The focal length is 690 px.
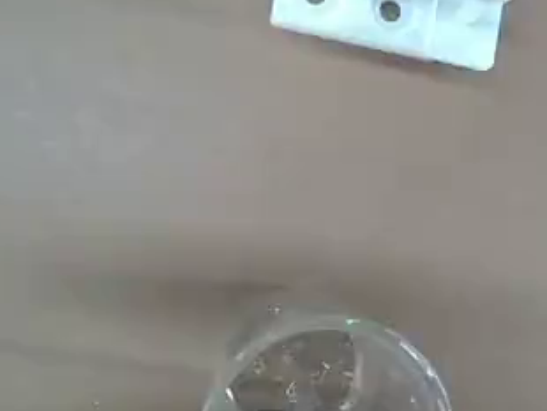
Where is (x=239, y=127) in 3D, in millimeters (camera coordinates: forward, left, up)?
(296, 14, 33)

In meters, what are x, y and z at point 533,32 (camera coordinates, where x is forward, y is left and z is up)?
(0.307, -0.120, 0.080)

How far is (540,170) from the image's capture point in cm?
30.8

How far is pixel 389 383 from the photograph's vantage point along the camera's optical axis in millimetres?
247

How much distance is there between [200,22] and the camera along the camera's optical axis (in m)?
0.29

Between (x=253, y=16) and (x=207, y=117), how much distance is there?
0.155 ft

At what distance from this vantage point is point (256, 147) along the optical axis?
0.973 ft

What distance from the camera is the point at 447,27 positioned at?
298 millimetres

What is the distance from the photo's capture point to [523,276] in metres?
0.31

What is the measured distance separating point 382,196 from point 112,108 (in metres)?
0.12

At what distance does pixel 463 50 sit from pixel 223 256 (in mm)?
139

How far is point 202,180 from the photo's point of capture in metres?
0.29

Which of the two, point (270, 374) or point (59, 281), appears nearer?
point (270, 374)

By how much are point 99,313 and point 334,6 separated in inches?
6.42

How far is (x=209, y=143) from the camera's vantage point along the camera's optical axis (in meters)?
0.29

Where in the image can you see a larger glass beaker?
[323,385]
